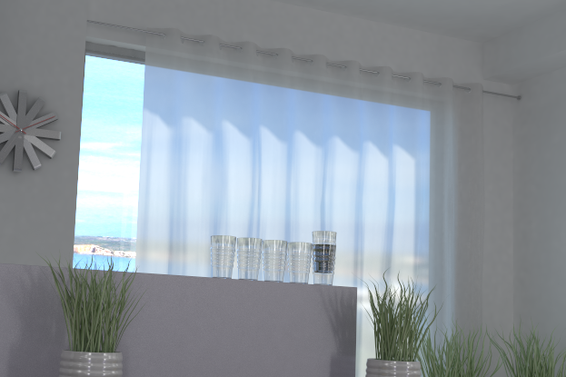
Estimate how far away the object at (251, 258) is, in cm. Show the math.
Edges: (250, 237), (247, 279)
True size ≈ 11.8 cm
Size in the image = √((250 − 247)² + (279 − 237)²) = 42 px
Focal length ≈ 810 px
Depth = focal length × true size / size in the image = 810 × 11.8 / 42 = 227.6 cm
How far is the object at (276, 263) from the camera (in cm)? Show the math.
Edges: (275, 239), (273, 281)
True size ≈ 11.9 cm
Size in the image = √((275 − 273)² + (281 − 239)²) = 42 px
Depth = focal length × true size / size in the image = 810 × 11.9 / 42 = 229.5 cm
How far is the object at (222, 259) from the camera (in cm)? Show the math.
Edges: (223, 235), (222, 277)
True size ≈ 11.9 cm
Size in the image = √((223 − 222)² + (277 − 235)²) = 42 px
Depth = focal length × true size / size in the image = 810 × 11.9 / 42 = 229.5 cm
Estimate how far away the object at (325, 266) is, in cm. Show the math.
Edges: (324, 243), (322, 283)
True size ≈ 11.8 cm
Size in the image = √((324 − 322)² + (283 − 243)²) = 40 px
Depth = focal length × true size / size in the image = 810 × 11.8 / 40 = 238.9 cm
